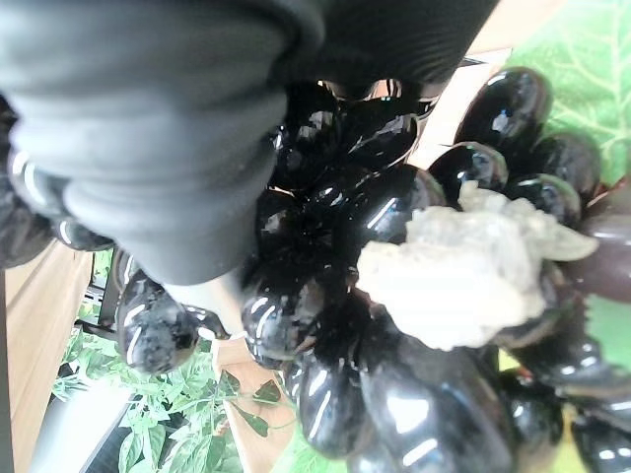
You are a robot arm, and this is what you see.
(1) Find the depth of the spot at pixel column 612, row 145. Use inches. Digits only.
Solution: 4
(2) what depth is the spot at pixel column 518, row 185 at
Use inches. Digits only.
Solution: 3
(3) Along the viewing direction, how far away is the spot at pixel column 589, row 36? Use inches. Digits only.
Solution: 4
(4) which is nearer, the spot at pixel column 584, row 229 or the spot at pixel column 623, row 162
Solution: spot at pixel column 584, row 229
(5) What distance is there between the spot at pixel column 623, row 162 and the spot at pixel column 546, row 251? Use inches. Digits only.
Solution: 2
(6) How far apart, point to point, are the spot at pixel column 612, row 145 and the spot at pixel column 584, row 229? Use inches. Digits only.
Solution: 2
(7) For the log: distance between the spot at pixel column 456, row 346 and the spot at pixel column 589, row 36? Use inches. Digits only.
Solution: 4
